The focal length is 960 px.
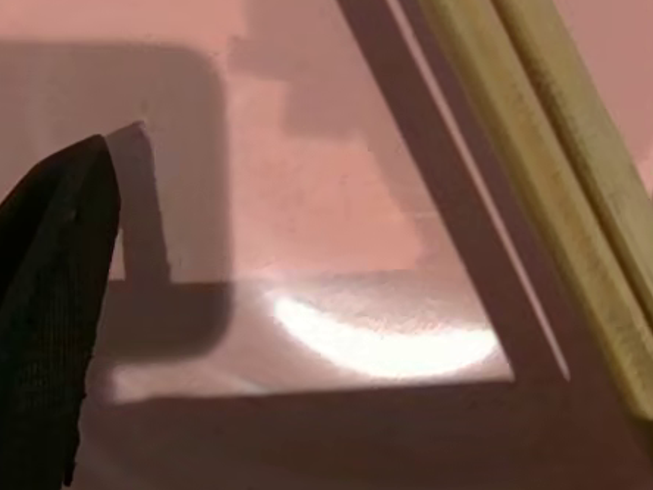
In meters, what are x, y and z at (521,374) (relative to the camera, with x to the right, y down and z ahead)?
(0.032, 0.021, 0.156)

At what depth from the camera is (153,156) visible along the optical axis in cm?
15.5

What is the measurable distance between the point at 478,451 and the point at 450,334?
0.019 metres

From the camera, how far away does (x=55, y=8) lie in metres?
0.158

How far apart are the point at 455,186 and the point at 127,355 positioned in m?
0.059

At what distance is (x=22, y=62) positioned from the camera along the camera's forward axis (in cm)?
15.5

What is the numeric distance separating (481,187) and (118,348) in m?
0.063

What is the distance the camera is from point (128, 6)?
160 mm

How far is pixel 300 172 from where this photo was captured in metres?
0.158

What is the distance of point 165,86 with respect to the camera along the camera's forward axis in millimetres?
158

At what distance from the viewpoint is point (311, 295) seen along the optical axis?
154 millimetres

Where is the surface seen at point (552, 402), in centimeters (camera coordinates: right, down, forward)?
(3.7, 2.6, 15.5)

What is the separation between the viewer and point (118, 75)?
15.8 centimetres

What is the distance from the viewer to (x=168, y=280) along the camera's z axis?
152mm

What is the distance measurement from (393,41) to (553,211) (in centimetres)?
5.5

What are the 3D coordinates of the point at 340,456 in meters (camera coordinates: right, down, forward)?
(0.002, 0.033, 0.152)

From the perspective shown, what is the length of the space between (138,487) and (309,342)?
3.3 cm

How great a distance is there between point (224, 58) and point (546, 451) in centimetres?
8.4
